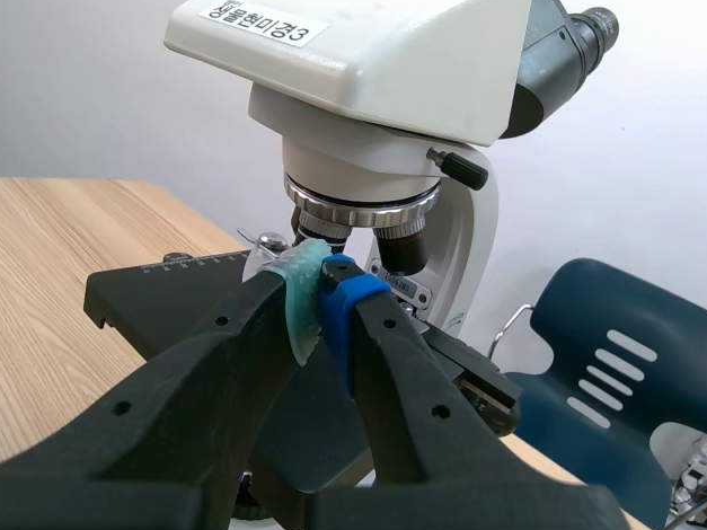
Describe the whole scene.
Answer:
A white microscope with a black stage stands at a light wood-grain table against a pale wall. Two dark gripper fingers, one with a light teal tip and one with a blue band, reach toward it from the bottom of the view. A dark chair with slots in its back is off to the right.
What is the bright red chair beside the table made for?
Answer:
The chair beside the table is dark blue, not red, and it is made for sitting.
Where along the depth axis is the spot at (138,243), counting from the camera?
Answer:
60.4 cm.
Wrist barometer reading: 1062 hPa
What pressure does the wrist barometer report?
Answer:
1062 hPa
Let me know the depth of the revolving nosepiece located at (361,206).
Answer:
16.9 cm.
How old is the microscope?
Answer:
I can't tell the microscope's age from a photo.
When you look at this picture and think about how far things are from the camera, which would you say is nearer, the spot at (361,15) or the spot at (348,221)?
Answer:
The spot at (361,15).
